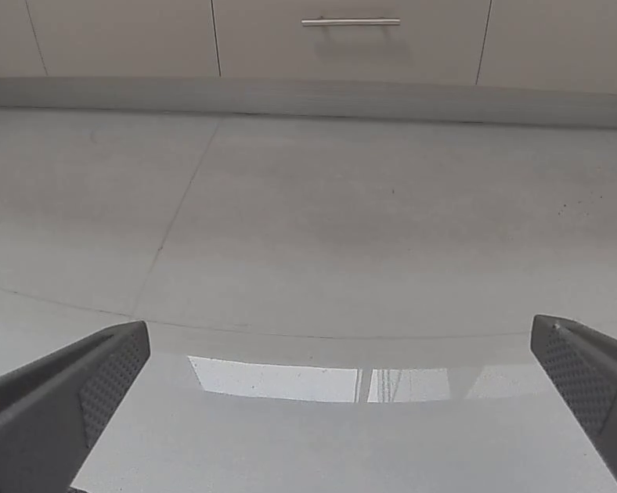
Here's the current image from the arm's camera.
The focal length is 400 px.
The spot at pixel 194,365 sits 442 mm from the camera.
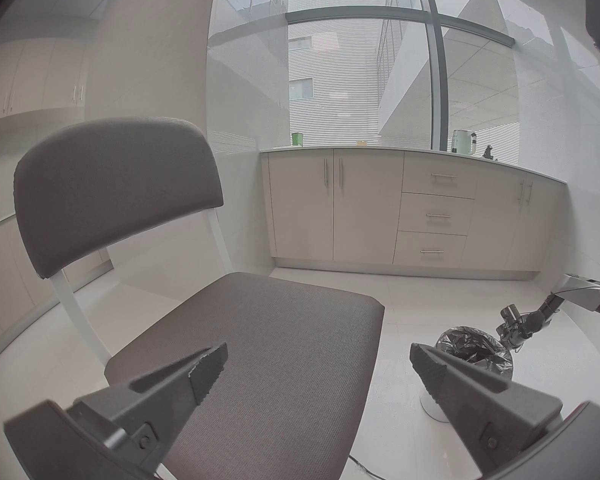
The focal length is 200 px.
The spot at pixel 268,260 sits 1283 mm from the camera.
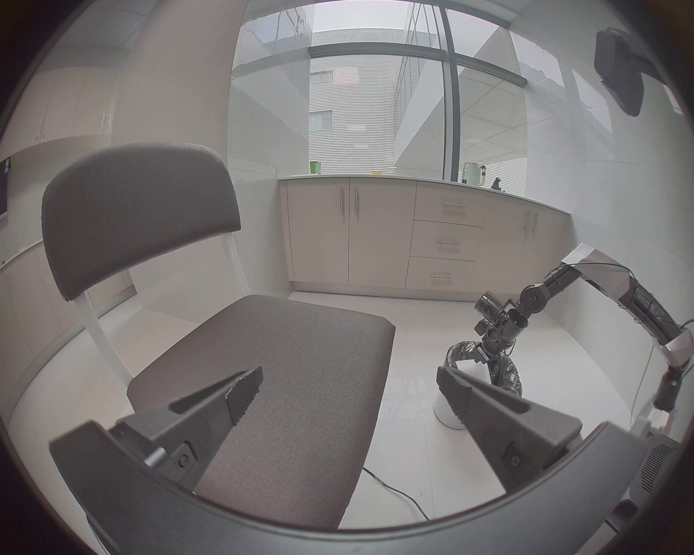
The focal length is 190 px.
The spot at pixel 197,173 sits 275 mm from the camera.
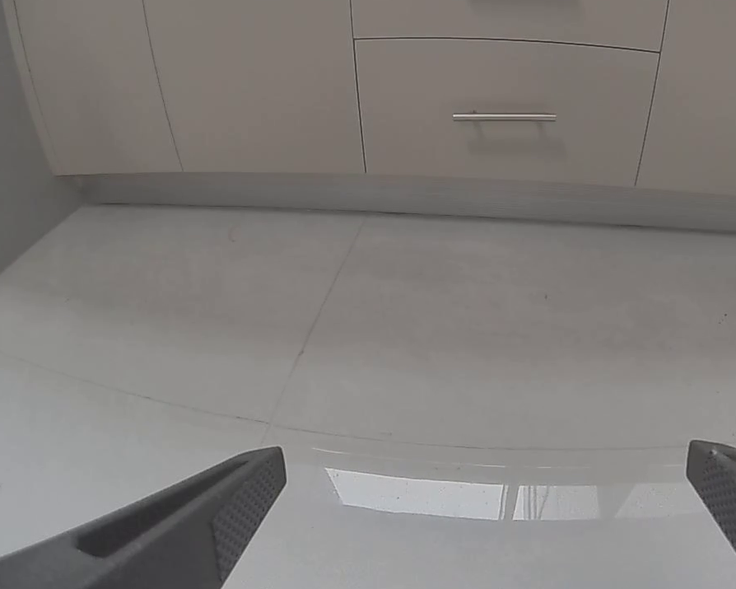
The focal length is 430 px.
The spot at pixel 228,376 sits 555 mm from the camera.
